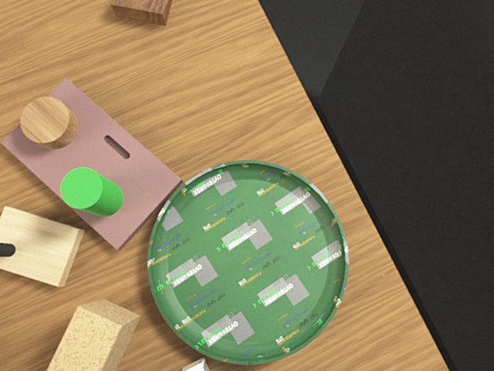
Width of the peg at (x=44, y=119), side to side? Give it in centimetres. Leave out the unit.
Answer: 3.8
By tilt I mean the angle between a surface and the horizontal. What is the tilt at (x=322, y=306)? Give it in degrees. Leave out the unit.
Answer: 35
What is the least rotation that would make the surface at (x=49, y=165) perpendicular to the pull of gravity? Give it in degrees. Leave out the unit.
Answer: 0
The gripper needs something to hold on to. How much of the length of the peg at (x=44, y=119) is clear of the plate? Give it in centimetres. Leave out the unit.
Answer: 2.0
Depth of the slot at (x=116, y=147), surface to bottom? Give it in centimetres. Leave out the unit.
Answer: 0.6
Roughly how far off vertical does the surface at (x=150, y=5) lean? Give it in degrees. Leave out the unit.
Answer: 68
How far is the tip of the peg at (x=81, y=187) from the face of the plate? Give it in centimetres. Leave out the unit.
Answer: 5.3
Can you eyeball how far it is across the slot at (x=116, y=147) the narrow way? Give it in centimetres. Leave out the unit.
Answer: 0.6
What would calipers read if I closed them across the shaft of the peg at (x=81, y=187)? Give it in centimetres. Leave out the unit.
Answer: 2.9
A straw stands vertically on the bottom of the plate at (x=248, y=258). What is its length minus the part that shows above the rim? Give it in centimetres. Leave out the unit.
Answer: 1.2
